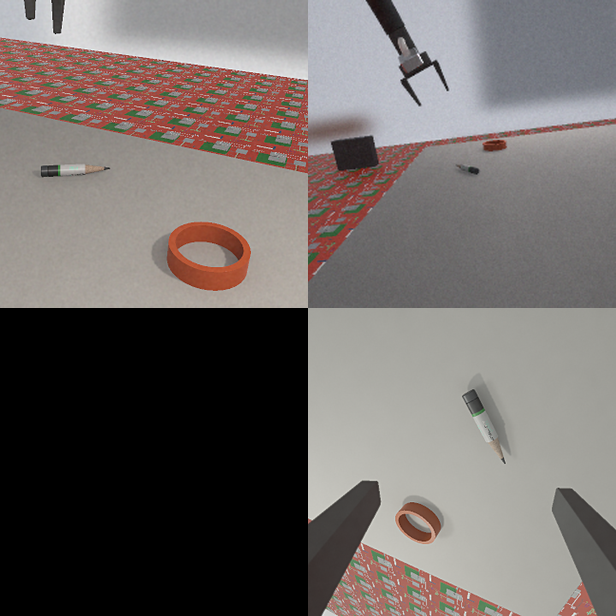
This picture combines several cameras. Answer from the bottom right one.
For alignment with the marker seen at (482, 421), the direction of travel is right.
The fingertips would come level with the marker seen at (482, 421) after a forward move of 215 millimetres.
